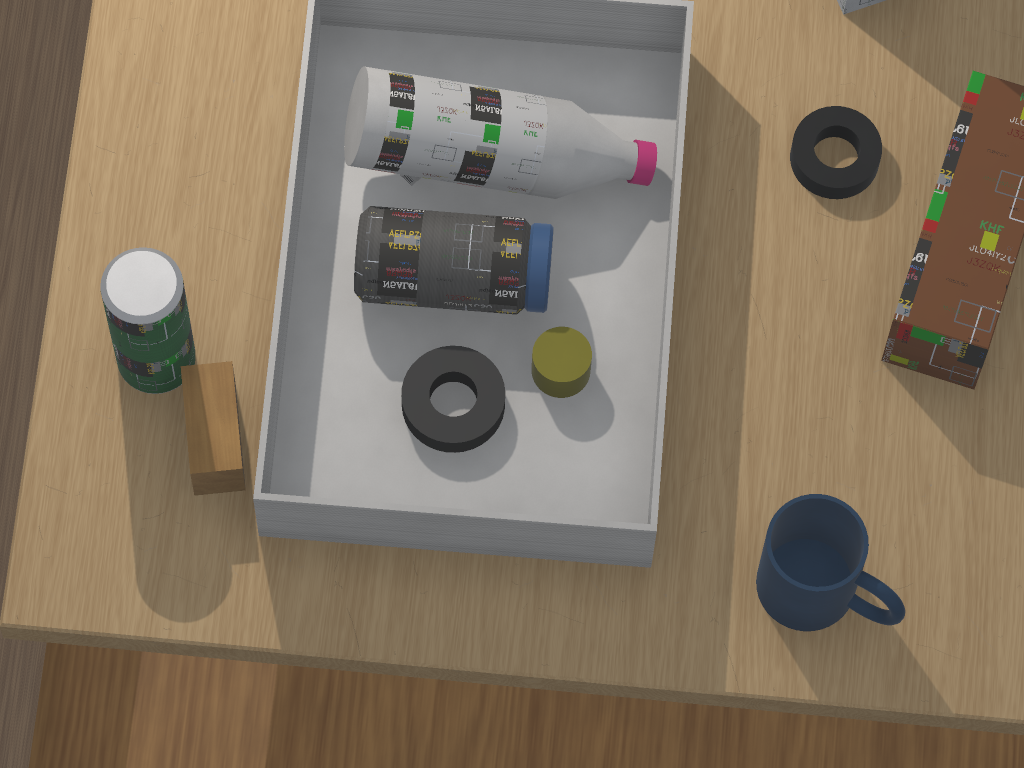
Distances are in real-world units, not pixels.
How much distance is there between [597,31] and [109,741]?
1.016 meters

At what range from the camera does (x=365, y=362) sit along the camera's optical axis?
2.563 metres

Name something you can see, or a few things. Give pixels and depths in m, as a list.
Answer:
- cylinder [561, 362]: 2.533 m

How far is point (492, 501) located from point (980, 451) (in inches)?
12.93

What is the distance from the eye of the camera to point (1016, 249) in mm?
2520

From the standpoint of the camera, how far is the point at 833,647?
249.9 centimetres

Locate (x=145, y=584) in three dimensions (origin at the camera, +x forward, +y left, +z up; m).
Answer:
(2.508, 0.241, -0.132)

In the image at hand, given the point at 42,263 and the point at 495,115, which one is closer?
the point at 495,115

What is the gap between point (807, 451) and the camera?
8.358 ft

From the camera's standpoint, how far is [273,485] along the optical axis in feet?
8.302

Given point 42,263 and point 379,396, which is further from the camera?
point 42,263

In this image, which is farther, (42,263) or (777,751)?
(777,751)

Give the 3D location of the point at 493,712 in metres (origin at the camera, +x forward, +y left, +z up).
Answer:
(3.382, 0.016, -0.291)

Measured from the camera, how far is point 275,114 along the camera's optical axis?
263.0 cm

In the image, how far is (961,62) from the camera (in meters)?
2.652

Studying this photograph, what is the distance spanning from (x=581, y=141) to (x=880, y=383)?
259 mm

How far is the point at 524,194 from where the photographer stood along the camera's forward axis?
260.8 cm

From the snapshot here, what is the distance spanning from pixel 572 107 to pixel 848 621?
0.391 m
